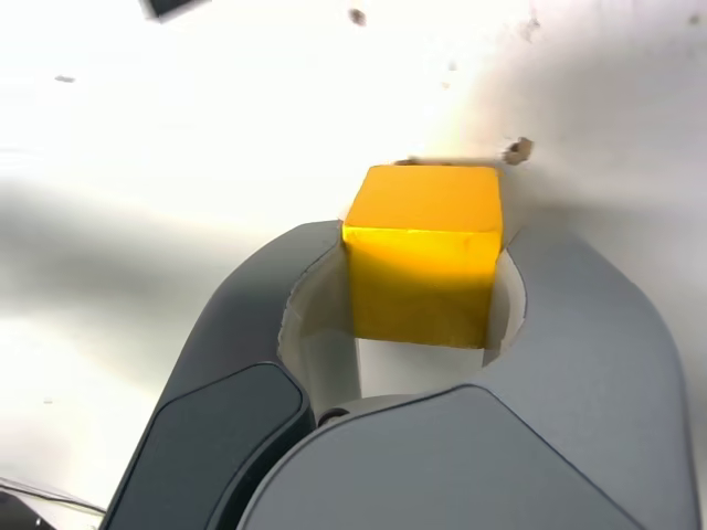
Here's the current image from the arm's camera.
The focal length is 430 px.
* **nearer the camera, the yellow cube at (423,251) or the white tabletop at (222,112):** the yellow cube
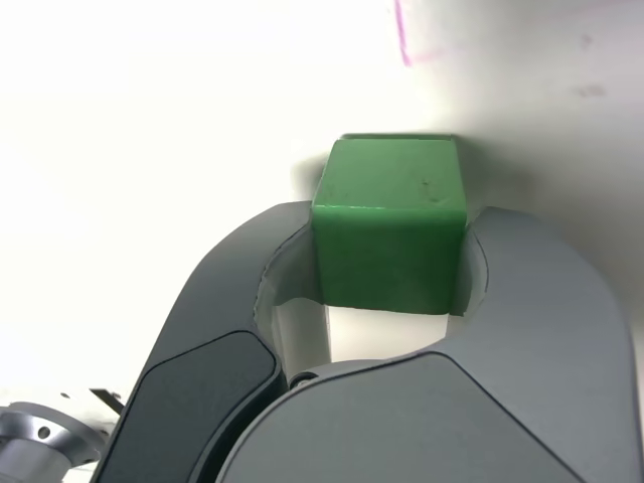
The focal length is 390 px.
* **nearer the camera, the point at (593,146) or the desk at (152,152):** the point at (593,146)
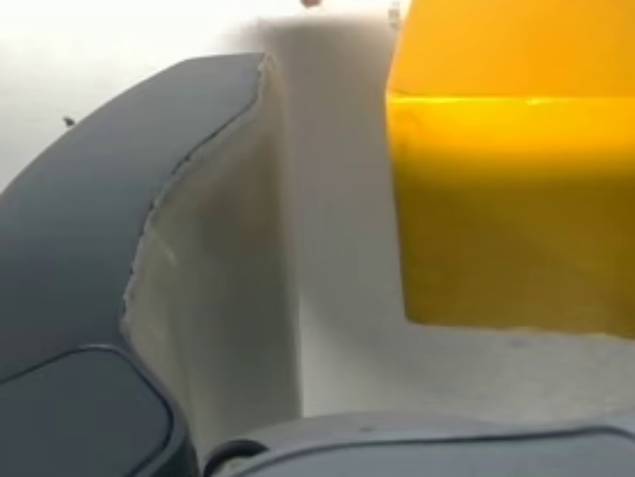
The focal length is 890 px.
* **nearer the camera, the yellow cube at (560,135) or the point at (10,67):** the yellow cube at (560,135)
